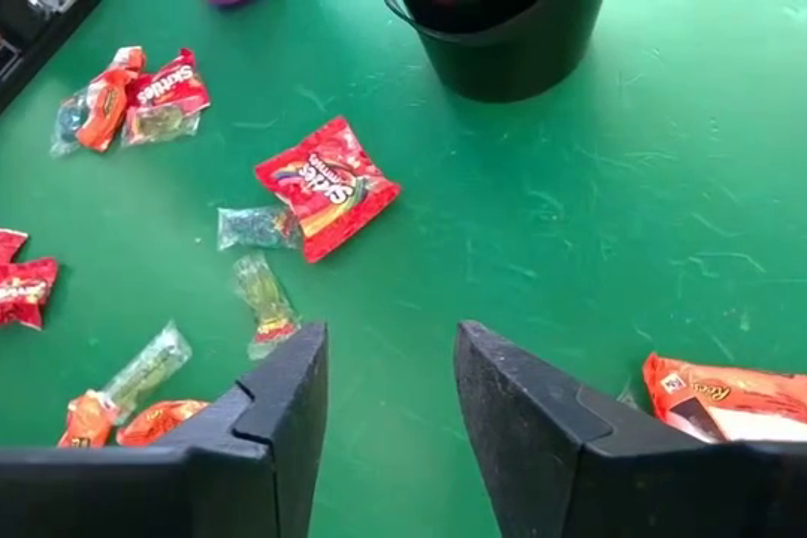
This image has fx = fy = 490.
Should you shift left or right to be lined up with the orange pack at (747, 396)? right
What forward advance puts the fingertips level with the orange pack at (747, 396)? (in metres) 0.093
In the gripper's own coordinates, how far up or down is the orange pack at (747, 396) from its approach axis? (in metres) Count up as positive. -0.080
